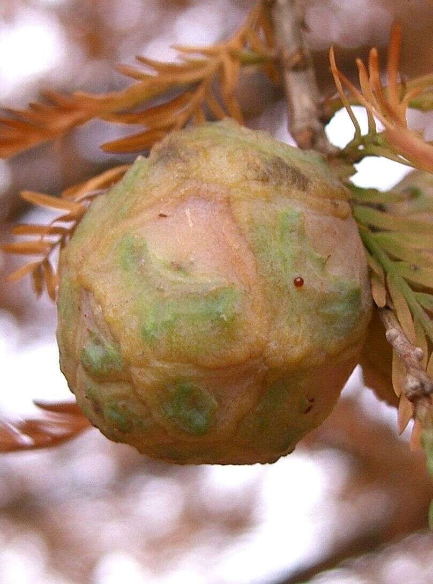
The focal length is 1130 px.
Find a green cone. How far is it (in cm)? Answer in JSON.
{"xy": [214, 299], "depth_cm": 8.4}
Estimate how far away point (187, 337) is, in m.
0.084
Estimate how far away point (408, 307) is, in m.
0.089
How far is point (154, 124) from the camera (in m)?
0.112
